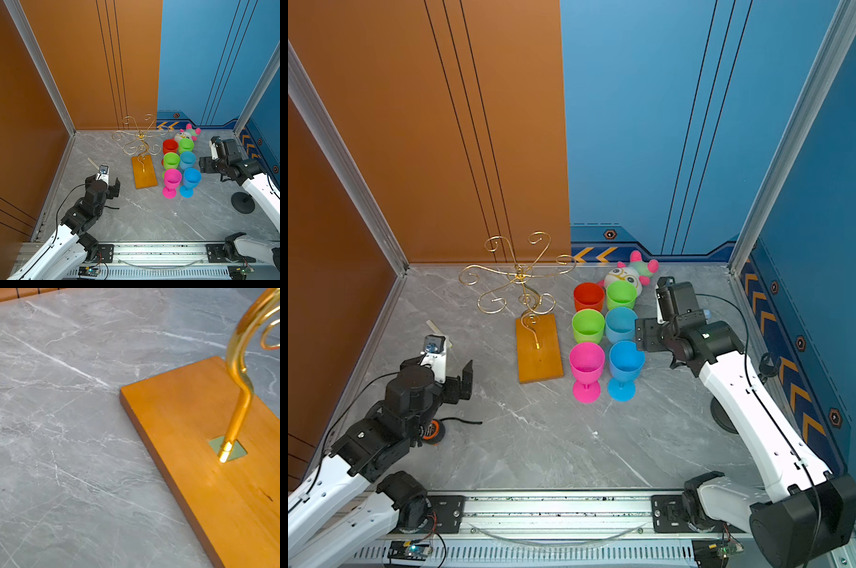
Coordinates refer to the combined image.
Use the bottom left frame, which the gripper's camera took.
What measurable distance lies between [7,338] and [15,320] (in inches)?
1.65

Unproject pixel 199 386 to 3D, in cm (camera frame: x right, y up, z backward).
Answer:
(5.8, 4.2, -39.4)

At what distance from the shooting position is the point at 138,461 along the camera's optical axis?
0.356 meters

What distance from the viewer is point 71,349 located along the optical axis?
17.76 inches

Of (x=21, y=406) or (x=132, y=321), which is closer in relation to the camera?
(x=21, y=406)

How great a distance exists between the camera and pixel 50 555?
28.9 cm

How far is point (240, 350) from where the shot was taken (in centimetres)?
25.1

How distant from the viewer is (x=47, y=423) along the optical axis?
374 mm

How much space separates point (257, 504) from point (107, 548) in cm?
12.8

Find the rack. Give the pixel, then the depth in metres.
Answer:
(237, 418), 0.316 metres

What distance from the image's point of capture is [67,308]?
50.9 cm

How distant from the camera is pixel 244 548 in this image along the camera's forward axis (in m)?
0.293

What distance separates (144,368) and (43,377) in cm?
12.9

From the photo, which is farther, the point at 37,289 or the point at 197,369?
the point at 37,289

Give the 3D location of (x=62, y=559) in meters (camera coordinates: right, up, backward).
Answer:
(-0.069, -0.109, -0.288)

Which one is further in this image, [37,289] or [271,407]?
[37,289]

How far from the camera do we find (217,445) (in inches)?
13.78

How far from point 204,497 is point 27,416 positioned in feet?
0.675
